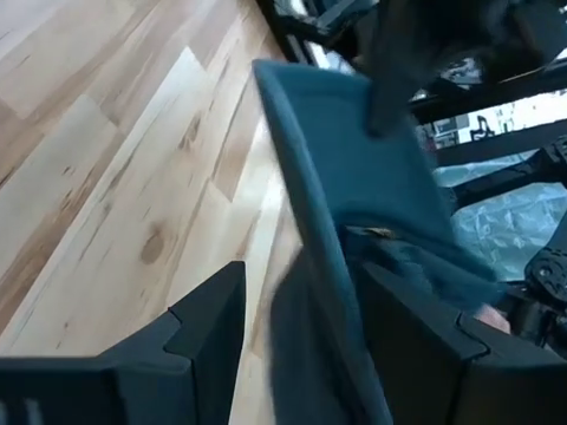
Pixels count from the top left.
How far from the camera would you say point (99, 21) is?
11.7in
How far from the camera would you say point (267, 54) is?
22.1in
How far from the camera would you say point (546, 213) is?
88.7in
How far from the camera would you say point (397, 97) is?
7.9in
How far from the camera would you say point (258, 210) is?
17.8in
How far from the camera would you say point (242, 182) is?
17.1in
